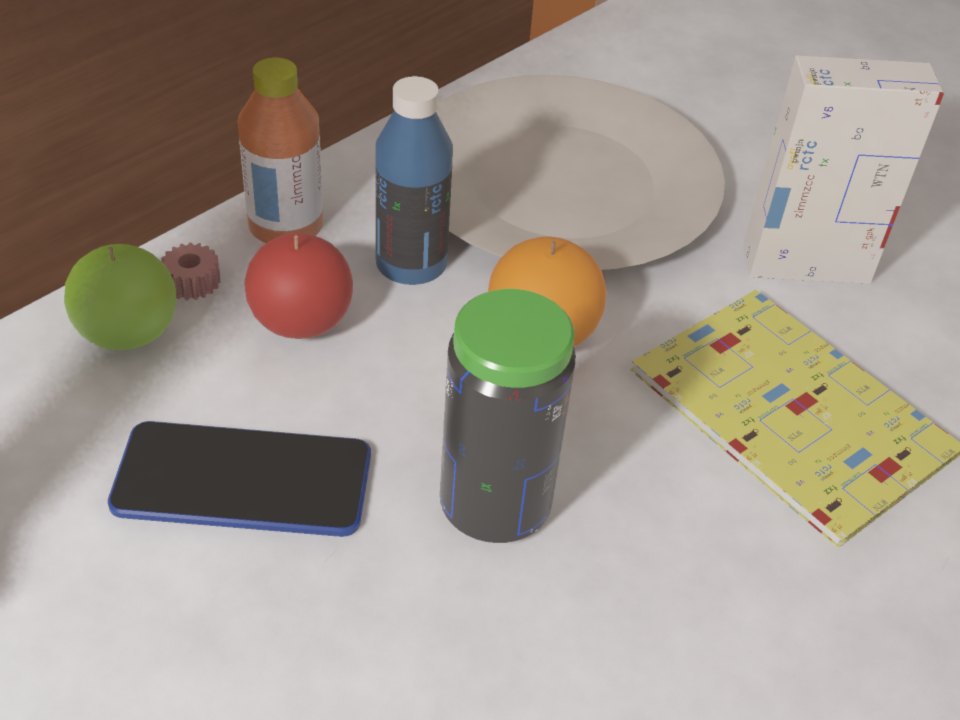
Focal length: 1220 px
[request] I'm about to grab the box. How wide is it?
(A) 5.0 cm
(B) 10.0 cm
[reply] (B) 10.0 cm
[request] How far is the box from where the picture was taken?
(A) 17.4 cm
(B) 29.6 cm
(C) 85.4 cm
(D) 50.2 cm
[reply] (C) 85.4 cm
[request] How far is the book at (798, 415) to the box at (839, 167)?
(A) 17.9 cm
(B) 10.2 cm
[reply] (A) 17.9 cm
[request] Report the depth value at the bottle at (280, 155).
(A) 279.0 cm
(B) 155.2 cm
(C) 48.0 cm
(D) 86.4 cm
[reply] (D) 86.4 cm
